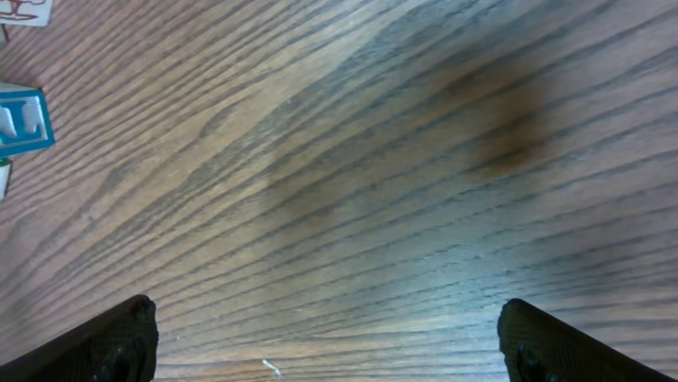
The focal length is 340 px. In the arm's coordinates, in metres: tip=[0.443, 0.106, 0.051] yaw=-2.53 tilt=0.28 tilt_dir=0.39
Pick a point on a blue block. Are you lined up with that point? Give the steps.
Blue block: at (27, 136)
Spot straight below the gripper: (371, 226)
Error right in the picture ≈ -0.173 m
Error up in the picture ≈ 0.030 m
Picture right, in the arm's axes = (cos(yaw), sin(yaw)) = (cos(-2.53), sin(-2.53)) = (-0.819, -0.574)
Picture up, in the arm's axes = (-sin(yaw), cos(yaw)) = (0.574, -0.819)
Move = error right × picture right + error up × picture up = -0.173 × (-0.819, -0.574) + 0.030 × (0.574, -0.819) = (0.159, 0.075) m
Target = tip + move = (0.443, 0.106) + (0.159, 0.075) = (0.602, 0.181) m
Length of the move = √(0.159² + 0.075²) = 0.176 m
Lined up (within 0.02 m)? 0.176 ≥ 0.02, so no
